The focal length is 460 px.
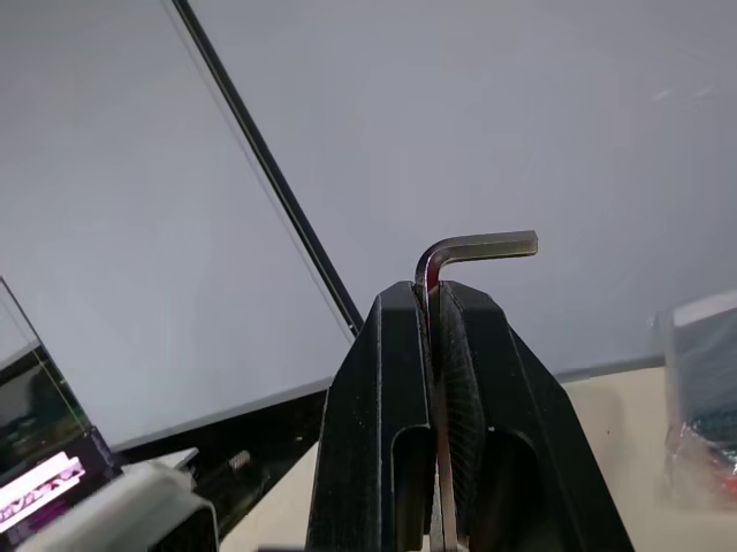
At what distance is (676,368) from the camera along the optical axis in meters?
0.391

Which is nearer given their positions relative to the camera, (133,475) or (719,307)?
(133,475)

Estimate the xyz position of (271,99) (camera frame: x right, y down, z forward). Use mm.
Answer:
(-176, -325, 838)

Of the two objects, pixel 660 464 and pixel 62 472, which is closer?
pixel 660 464

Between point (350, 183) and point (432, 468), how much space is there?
796 millimetres

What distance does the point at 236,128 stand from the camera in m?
0.903

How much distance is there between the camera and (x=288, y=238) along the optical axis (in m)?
0.959

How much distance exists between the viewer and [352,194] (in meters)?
0.839

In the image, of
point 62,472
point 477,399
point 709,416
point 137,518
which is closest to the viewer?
point 477,399

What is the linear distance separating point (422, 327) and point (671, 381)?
0.407m

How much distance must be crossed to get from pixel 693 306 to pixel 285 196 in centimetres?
69.7

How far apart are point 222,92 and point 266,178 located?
0.183 m

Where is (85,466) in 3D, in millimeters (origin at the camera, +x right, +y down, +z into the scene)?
(-738, 503, 1179)

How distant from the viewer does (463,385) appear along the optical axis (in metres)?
0.069

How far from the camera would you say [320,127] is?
81.5 cm

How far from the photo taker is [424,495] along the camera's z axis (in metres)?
0.062

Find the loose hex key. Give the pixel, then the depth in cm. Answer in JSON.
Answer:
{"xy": [478, 246], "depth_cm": 9.9}

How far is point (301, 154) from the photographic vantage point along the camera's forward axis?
85.6cm
